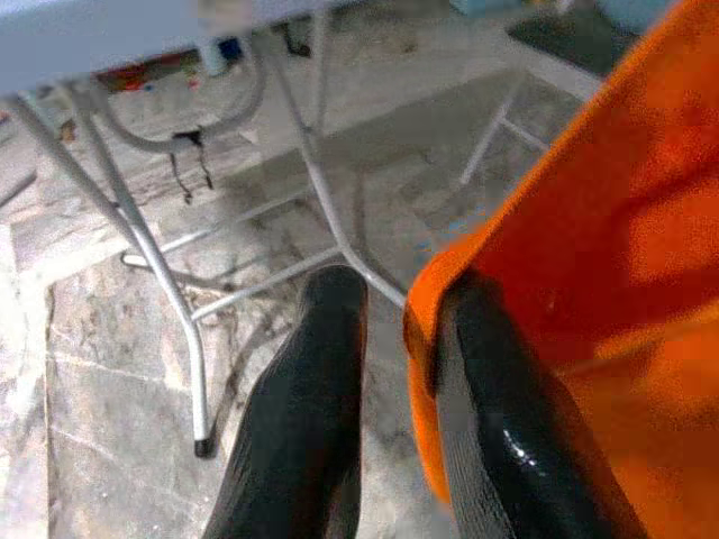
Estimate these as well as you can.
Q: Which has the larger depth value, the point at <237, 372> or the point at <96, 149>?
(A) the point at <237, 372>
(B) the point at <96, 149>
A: A
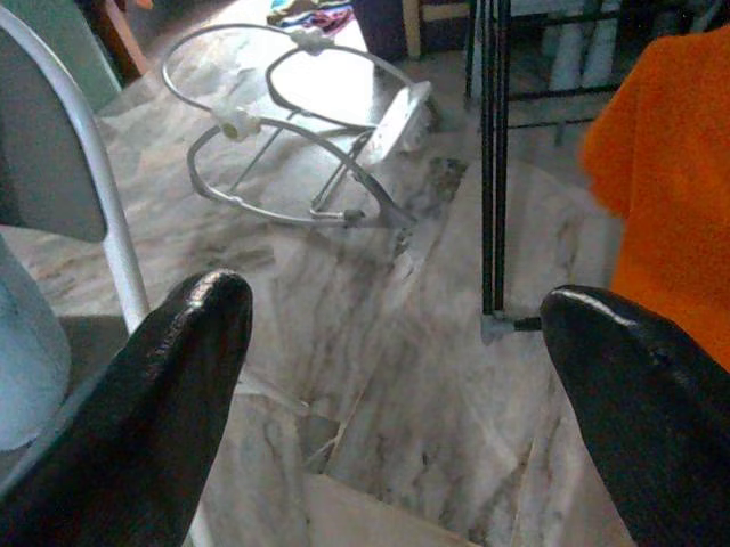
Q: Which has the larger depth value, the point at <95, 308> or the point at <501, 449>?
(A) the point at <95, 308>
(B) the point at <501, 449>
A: A
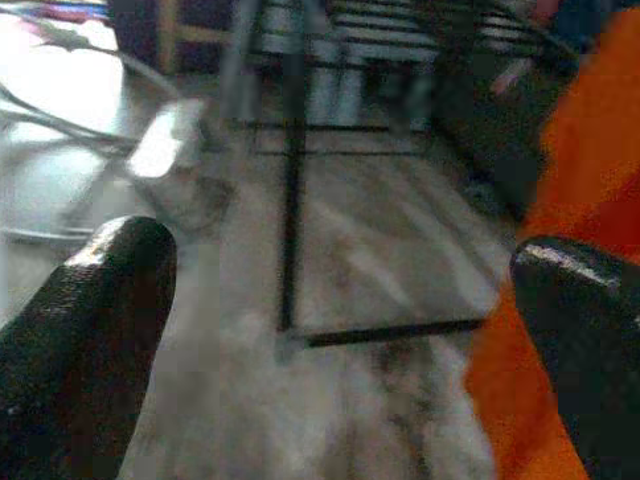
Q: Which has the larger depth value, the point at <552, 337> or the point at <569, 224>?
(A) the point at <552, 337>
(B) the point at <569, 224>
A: B
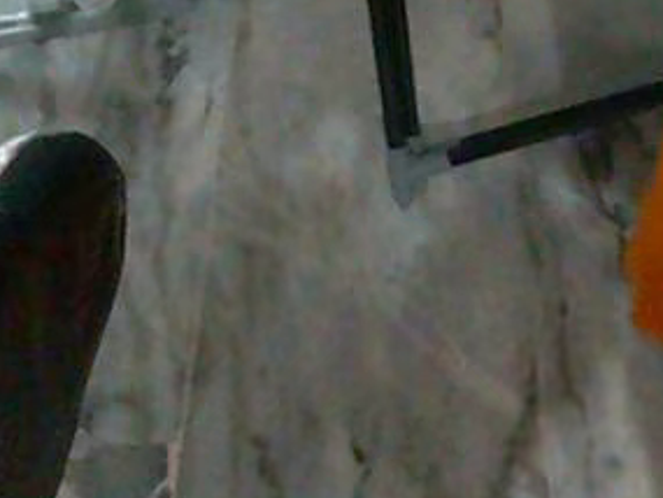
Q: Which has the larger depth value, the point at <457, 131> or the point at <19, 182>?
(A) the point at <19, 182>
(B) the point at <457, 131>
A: B
